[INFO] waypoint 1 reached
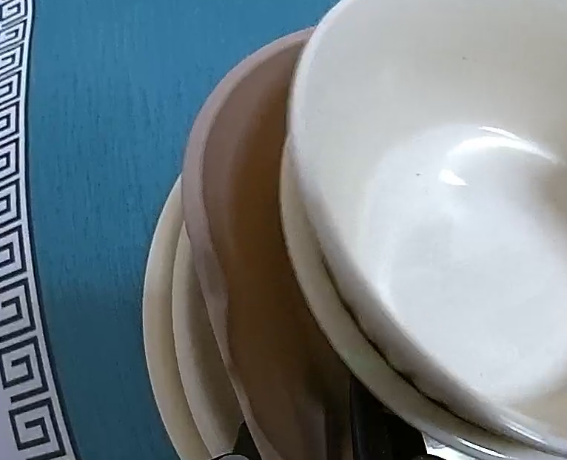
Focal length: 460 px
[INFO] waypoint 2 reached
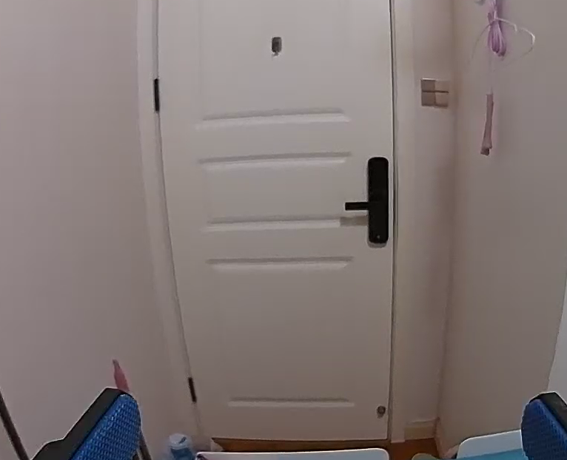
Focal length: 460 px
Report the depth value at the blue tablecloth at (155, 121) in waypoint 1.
225 millimetres

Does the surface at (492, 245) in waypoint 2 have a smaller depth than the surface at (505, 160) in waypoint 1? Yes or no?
No

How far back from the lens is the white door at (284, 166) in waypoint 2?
1499 millimetres

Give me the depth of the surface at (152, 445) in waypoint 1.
154 millimetres

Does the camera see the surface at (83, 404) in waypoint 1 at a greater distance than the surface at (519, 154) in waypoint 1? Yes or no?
Yes

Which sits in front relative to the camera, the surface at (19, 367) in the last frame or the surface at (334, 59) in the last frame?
The surface at (19, 367) in the last frame

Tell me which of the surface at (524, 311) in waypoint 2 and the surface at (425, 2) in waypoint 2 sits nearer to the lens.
The surface at (524, 311) in waypoint 2

